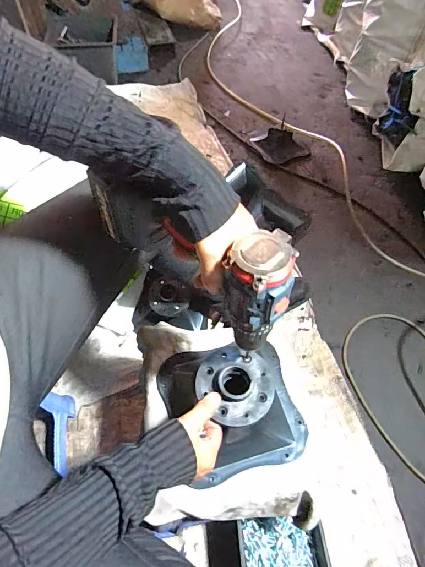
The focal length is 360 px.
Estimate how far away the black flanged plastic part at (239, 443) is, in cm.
48.3
